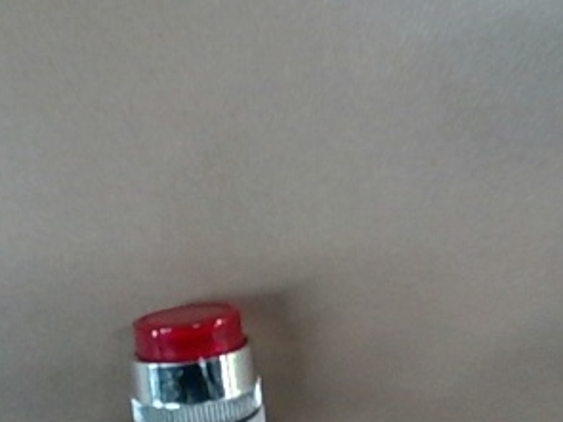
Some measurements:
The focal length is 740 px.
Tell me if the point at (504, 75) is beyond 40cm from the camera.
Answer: no
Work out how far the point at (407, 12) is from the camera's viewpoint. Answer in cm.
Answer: 16.3
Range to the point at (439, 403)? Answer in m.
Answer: 0.171
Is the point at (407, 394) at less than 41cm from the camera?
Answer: yes
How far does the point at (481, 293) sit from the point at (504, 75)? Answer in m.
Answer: 0.049
